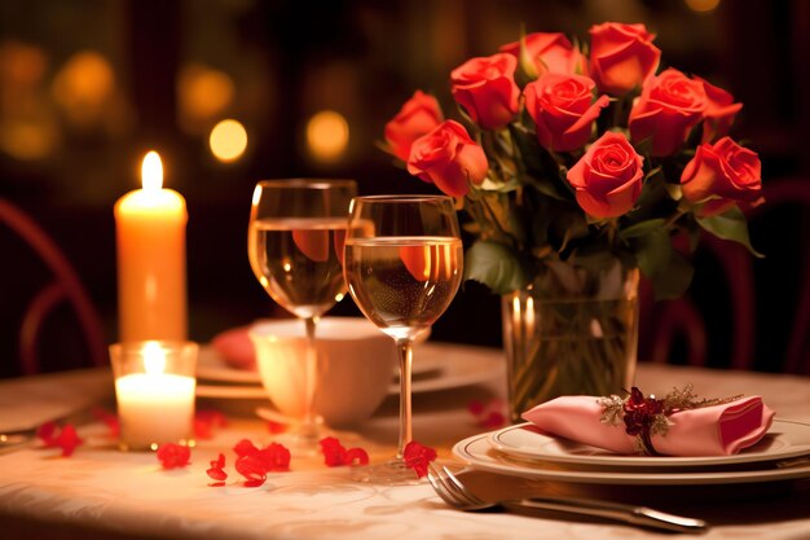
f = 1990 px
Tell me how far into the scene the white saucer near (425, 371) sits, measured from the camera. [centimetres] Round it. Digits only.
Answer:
183
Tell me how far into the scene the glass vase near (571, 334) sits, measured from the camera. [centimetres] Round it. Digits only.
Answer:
161
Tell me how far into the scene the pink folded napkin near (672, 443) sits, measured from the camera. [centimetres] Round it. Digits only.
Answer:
137
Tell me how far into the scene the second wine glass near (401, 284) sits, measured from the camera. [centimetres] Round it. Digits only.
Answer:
143
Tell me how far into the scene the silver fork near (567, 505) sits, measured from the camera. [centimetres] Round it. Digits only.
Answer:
130
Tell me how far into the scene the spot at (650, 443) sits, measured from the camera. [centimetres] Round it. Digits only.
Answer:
138
